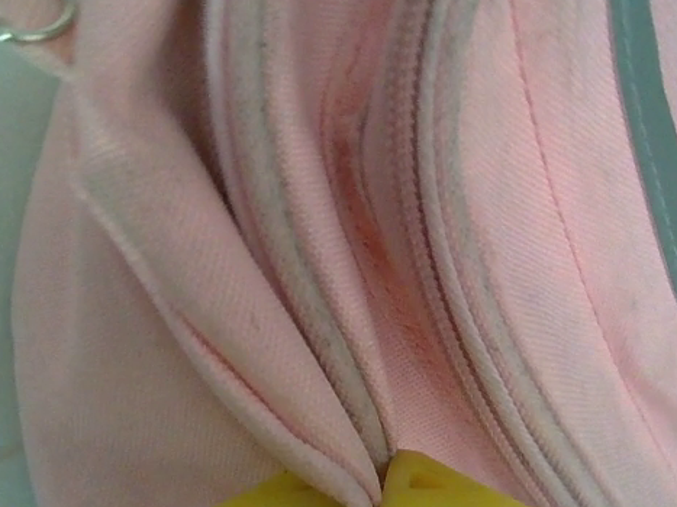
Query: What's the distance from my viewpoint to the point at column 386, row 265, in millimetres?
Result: 93mm
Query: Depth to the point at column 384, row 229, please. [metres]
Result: 0.090m
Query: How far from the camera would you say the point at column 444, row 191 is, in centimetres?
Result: 8.6cm
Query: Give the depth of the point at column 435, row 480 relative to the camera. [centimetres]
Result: 7.8cm
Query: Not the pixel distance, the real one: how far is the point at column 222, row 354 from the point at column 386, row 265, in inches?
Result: 1.2in
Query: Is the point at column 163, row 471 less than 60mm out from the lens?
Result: no
